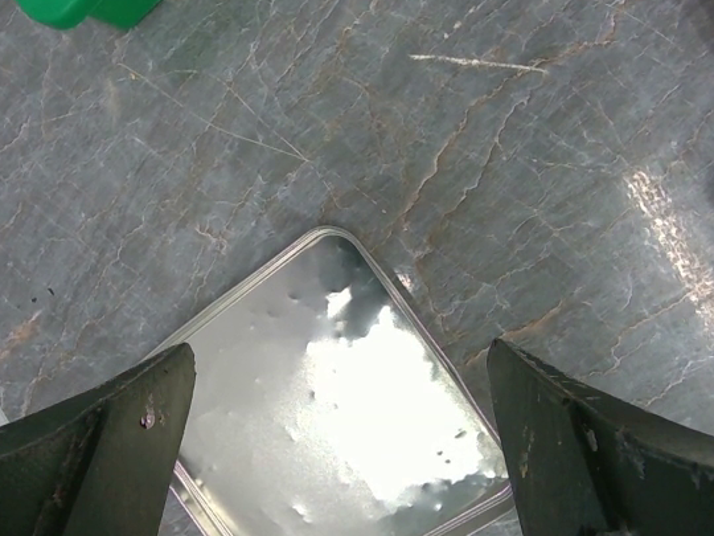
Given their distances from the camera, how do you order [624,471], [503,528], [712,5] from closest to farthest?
1. [624,471]
2. [712,5]
3. [503,528]

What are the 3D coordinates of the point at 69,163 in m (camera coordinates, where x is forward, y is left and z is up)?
(0.315, 0.177, 0.064)

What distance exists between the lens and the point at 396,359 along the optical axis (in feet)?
0.938

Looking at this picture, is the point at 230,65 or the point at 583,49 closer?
the point at 583,49

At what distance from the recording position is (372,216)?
28.2cm

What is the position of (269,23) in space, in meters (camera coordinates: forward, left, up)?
(0.282, 0.047, 0.132)

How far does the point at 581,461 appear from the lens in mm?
90

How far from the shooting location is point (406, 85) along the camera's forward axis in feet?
0.892

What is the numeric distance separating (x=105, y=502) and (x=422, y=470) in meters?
0.227

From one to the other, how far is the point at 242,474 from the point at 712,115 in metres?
0.315

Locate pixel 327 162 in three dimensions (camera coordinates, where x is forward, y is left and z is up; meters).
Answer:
(0.284, 0.016, 0.057)

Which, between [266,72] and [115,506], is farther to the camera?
[266,72]

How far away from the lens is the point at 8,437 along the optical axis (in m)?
0.079

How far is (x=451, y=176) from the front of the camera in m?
0.272

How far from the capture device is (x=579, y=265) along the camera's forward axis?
0.264m

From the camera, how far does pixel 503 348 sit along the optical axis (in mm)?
138

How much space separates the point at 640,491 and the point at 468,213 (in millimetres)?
209

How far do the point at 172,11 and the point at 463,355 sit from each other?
250 mm

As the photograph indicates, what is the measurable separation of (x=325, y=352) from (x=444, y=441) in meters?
0.083

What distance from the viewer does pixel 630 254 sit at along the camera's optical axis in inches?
10.19

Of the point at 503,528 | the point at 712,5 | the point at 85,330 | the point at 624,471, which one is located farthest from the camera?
the point at 85,330

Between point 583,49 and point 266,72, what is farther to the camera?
point 266,72

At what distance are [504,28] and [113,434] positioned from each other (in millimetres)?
252
